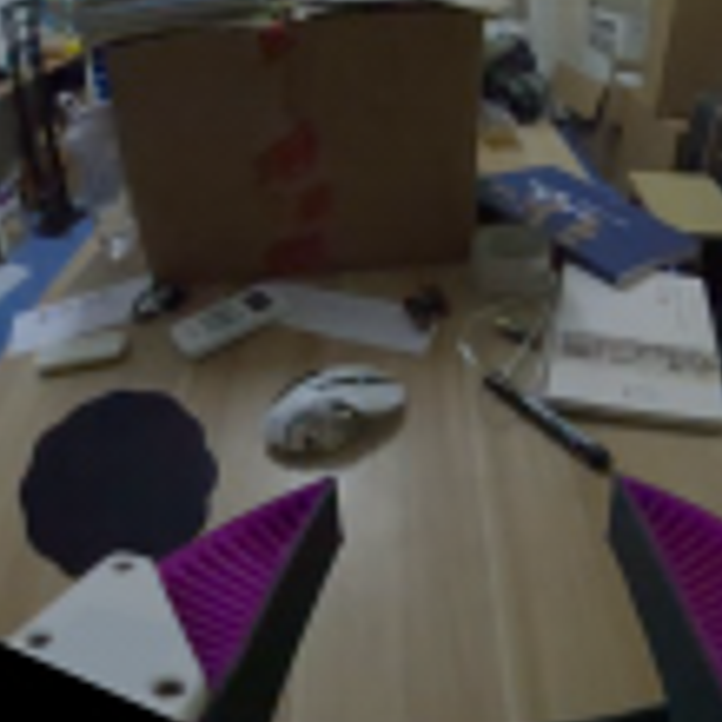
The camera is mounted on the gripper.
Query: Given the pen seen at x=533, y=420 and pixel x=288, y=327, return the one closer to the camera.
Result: pen seen at x=533, y=420
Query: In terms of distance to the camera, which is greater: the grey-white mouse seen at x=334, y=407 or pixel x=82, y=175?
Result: pixel x=82, y=175
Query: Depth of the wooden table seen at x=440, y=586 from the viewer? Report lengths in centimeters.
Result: 38.8
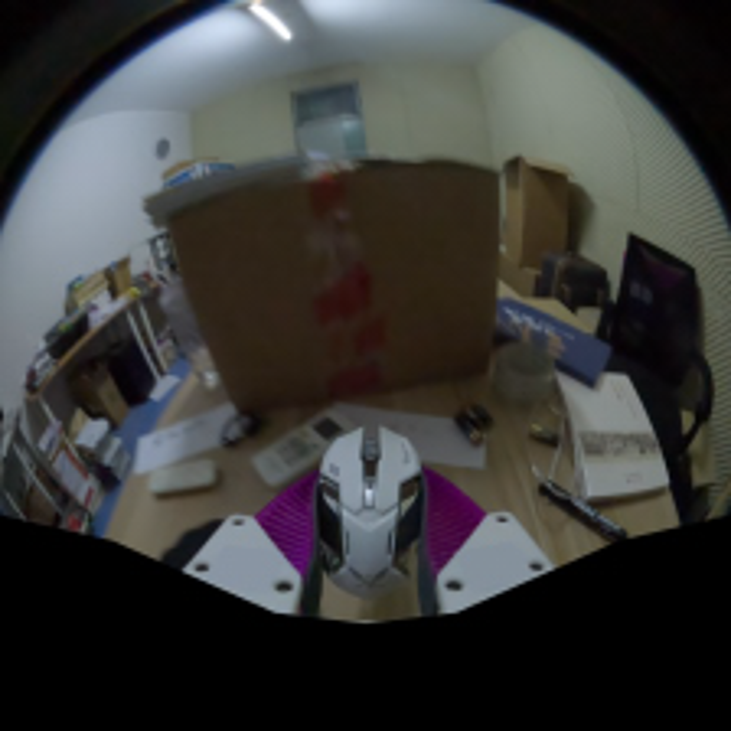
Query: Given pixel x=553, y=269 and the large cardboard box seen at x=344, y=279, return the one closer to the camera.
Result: large cardboard box seen at x=344, y=279
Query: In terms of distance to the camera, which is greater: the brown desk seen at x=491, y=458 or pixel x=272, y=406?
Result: pixel x=272, y=406
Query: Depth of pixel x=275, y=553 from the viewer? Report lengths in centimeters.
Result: 7.6
